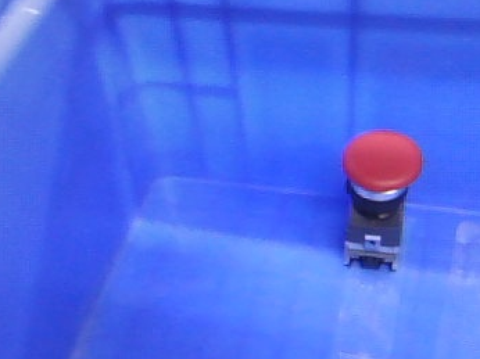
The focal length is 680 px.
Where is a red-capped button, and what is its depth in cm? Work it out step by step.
Position in the image: (382, 160)
Opposite edges: (343, 160), (422, 160)
Span in pixels = 422 - 343 = 79 px
Physical span ~ 3.6 cm
Depth = focal length * physical span / span in pixels = 680 * 3.6 / 79 = 31.0 cm
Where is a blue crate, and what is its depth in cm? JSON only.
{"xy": [107, 219], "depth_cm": 37.7}
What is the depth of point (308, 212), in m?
0.395
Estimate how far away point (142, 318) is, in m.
0.368
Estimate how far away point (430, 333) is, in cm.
34.0
